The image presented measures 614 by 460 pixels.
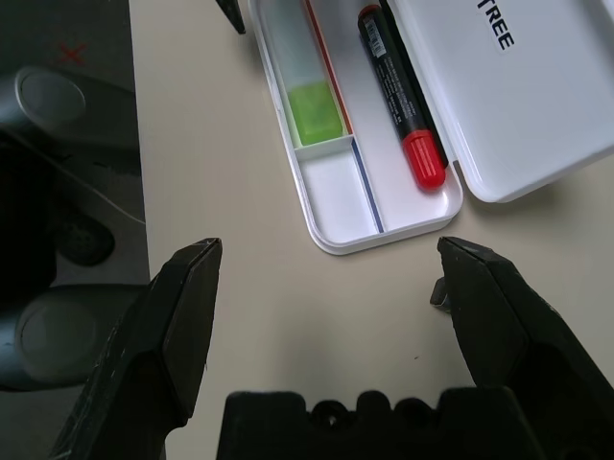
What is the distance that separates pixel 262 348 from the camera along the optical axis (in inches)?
7.83

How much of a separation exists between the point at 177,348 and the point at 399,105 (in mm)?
190

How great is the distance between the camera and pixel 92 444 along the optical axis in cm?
5.9

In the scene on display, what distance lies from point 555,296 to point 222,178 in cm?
19.9

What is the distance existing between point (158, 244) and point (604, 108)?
22.0 centimetres

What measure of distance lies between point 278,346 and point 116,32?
133.1 centimetres

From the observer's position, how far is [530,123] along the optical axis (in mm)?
178

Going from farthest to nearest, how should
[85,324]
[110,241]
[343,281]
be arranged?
[110,241] → [85,324] → [343,281]

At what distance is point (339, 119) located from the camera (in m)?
0.221

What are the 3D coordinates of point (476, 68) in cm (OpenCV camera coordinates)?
(9.3, -8.6, 20.0)

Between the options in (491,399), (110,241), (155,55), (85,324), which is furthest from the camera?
(110,241)

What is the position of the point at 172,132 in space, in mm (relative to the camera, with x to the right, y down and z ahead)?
(-79, -60, 231)

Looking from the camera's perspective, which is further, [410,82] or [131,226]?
[131,226]

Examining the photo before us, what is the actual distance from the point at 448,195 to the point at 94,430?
0.658 feet

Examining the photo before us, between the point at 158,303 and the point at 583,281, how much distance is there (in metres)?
0.225

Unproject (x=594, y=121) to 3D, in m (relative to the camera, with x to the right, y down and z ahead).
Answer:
(0.121, -0.045, 0.155)

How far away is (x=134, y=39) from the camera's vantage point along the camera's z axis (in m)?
0.249

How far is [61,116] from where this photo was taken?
37.8 cm

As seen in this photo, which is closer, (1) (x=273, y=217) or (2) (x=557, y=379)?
(2) (x=557, y=379)

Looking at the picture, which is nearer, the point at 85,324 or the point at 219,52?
the point at 219,52

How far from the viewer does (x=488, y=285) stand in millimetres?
93

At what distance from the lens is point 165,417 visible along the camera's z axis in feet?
0.270

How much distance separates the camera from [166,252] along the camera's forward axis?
21.2cm
